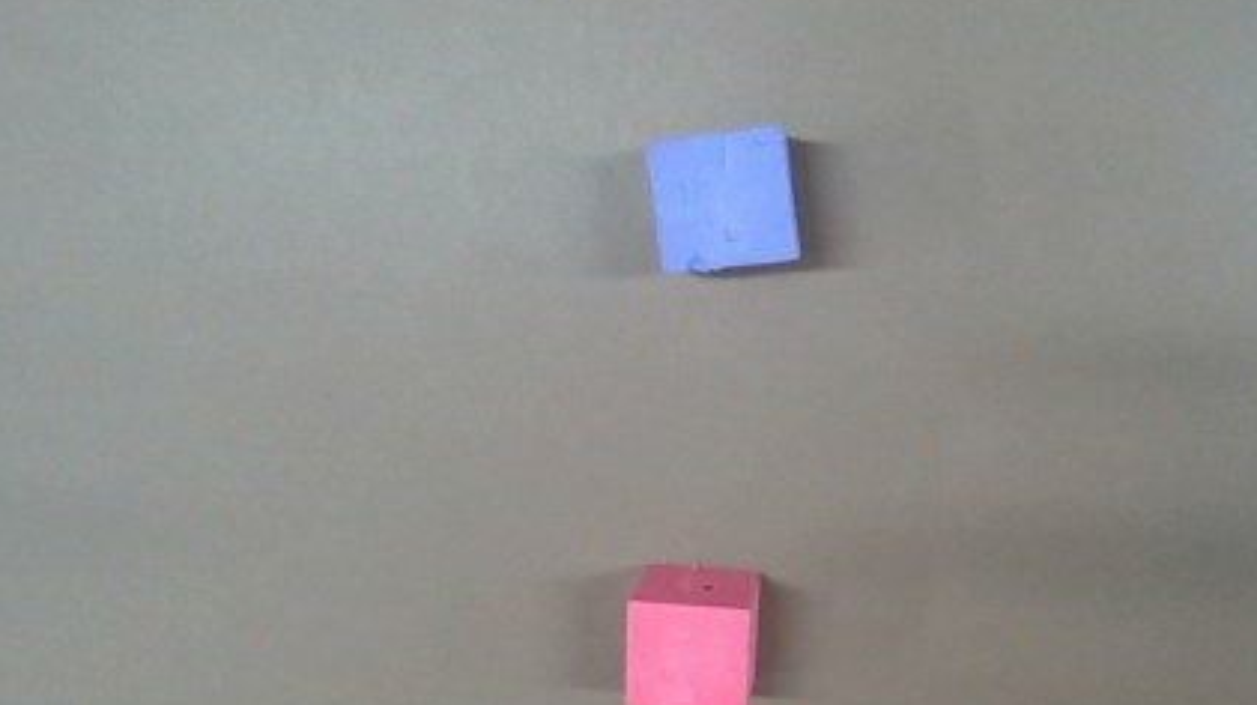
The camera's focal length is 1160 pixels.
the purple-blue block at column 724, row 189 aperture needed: 6 centimeters
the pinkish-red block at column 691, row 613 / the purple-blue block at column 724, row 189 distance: 20 centimeters
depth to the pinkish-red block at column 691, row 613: 55 centimeters
